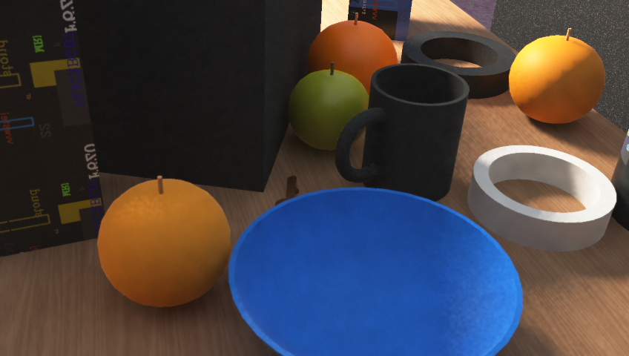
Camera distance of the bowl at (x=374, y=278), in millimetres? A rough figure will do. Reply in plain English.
400 millimetres, roughly.

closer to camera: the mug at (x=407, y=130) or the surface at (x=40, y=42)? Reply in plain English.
The surface at (x=40, y=42), by the look of it.

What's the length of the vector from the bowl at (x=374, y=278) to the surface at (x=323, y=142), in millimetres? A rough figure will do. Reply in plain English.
It's about 140 millimetres.

